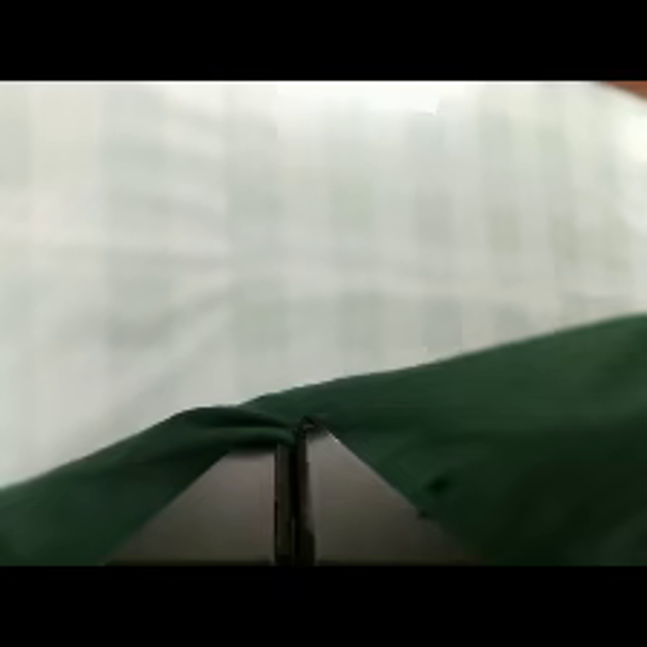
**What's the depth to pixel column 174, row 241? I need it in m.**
I'd estimate 0.414m.

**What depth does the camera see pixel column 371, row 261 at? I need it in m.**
It's about 0.491m away.

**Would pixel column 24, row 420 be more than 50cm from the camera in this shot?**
No.

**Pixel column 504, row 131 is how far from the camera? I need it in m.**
About 0.594m from the camera.

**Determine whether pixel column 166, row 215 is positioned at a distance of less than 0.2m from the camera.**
No.

